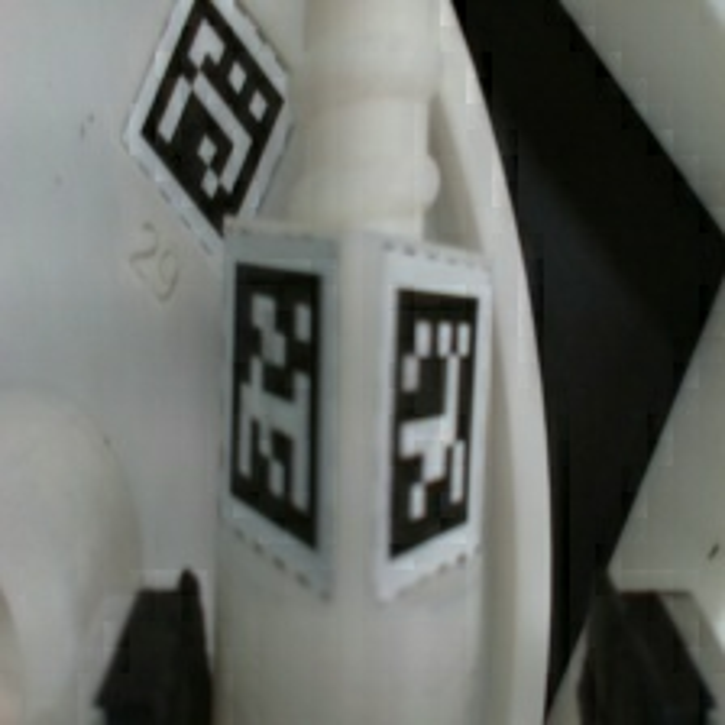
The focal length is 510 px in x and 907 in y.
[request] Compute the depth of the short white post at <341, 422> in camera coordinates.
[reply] 2.5 inches
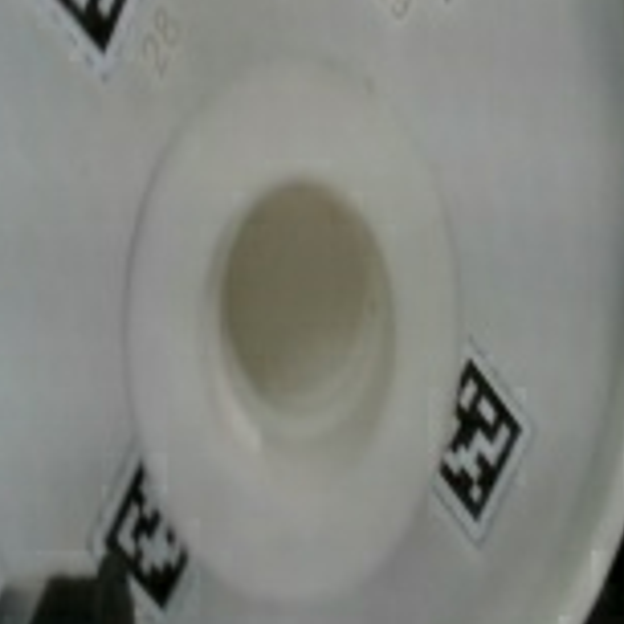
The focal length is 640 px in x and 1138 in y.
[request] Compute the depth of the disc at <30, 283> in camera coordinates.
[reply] 6.9 inches
